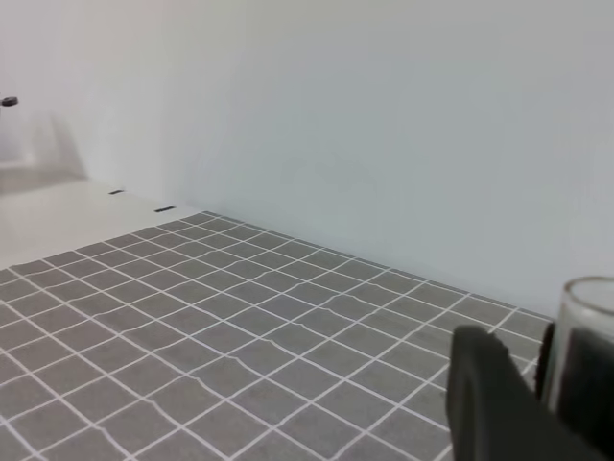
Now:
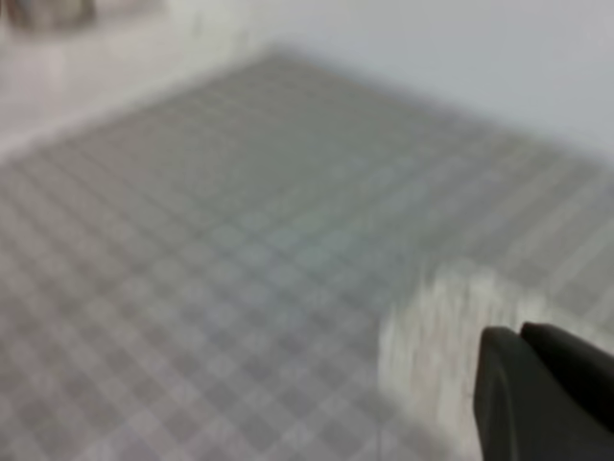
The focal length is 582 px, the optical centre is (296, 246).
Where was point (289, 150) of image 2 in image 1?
[205, 346]
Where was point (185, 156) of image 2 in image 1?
[38, 355]
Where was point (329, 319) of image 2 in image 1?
out of view
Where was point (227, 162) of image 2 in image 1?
[104, 365]
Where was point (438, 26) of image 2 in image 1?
[408, 193]
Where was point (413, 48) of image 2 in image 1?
[376, 222]
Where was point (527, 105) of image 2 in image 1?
[539, 290]
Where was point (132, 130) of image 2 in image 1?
out of view
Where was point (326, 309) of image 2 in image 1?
out of view
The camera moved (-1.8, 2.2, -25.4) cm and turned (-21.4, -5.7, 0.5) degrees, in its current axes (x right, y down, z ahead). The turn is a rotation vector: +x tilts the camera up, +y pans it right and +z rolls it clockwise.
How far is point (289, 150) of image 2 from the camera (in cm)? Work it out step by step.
In image 1: (205, 346)
Lens distortion: small
Corrected for the turn = (205, 346) rotated by (21.4, 5.7, -0.5) degrees = (264, 126)
Parallax in x = 264 - 289 = -25 px
Pixels from centre = 264 - 296 = -32 px
Depth = (focal length · move right - pixels from centre · move ahead) / parallax = (582 · (-1.8) - (-32) · (-25.4)) / (-25) = (-1047.6 - 812.8) / (-25) = -1860.4 / (-25) = 74.4 cm
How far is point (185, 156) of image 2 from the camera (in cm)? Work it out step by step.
In image 1: (38, 355)
Lens distortion: small
Corrected for the turn = (38, 355) rotated by (21.4, 5.7, -0.5) degrees = (105, 137)
Parallax in x = 105 - 185 = -80 px
Pixels from centre = 105 - 296 = -191 px
Depth = (focal length · move right - pixels from centre · move ahead) / parallax = (582 · (-1.8) - (-191) · (-25.4)) / (-80) = (-1047.6 - 4851.4) / (-80) = -5899 / (-80) = 73.7 cm
